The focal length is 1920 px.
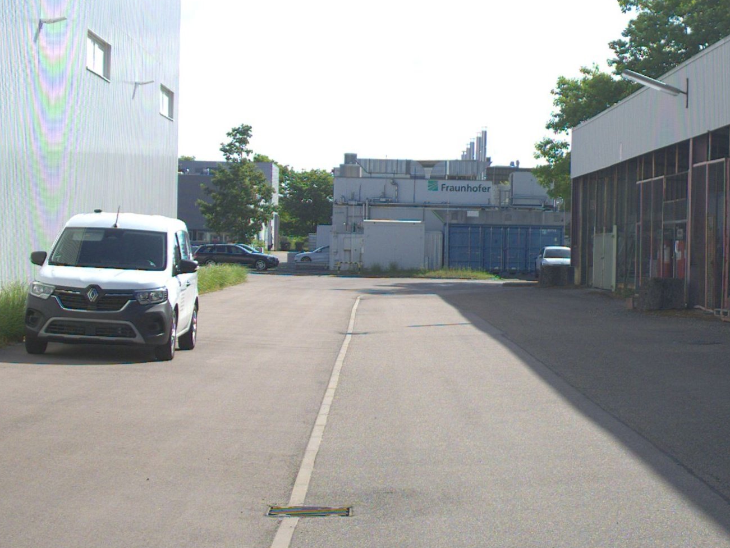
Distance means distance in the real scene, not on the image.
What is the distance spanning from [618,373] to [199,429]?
779 centimetres

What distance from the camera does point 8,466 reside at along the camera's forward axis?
12.9m

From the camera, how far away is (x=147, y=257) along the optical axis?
25.5m

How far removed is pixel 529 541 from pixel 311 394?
978 centimetres

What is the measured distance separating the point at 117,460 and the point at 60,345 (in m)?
10.5

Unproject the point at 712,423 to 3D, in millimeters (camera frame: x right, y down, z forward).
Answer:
(2932, 1251, 16160)

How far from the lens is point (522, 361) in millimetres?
24756

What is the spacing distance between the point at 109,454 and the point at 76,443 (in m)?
0.58

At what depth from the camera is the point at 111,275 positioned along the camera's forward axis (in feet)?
76.5

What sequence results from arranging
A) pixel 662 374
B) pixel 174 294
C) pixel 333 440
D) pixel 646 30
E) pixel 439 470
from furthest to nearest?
pixel 646 30
pixel 174 294
pixel 662 374
pixel 333 440
pixel 439 470

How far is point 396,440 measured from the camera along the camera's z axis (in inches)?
609

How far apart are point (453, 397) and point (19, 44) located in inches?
793

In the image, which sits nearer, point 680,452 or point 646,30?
point 680,452

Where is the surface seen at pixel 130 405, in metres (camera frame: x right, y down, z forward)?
(-2.16, 1.20, 17.80)

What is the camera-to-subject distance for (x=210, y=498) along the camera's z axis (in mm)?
11810

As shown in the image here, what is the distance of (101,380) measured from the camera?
2030cm

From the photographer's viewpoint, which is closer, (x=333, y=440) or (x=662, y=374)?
(x=333, y=440)

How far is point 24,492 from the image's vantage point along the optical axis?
11.8 meters

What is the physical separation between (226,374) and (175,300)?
6.50 feet

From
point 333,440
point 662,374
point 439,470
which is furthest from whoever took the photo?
point 662,374

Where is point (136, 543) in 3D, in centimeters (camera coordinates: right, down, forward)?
(-117, 137, 986)

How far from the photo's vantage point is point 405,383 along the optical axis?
2138 cm

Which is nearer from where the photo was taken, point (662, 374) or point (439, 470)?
point (439, 470)
